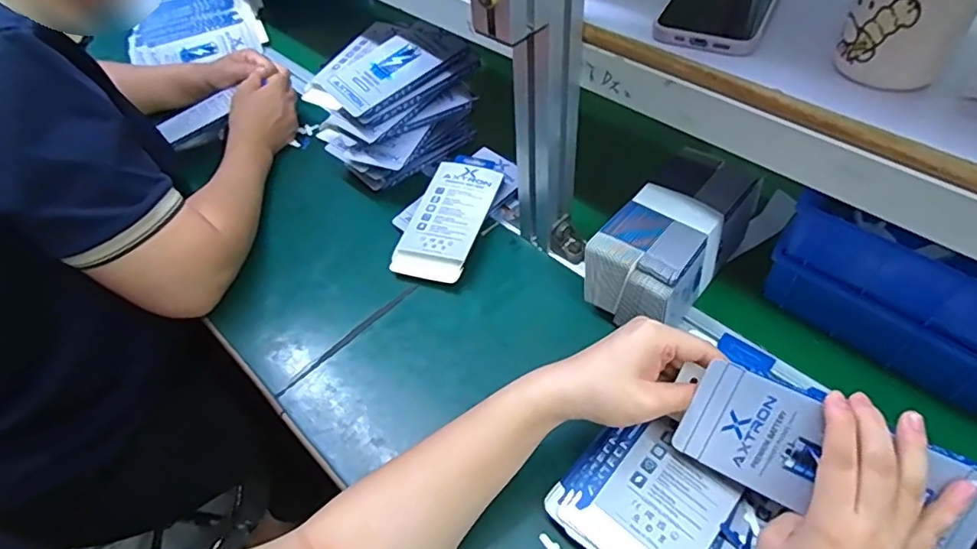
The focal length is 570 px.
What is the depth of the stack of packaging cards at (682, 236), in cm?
53.3
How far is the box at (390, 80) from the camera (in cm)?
63.1
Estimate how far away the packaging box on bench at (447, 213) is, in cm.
62.5
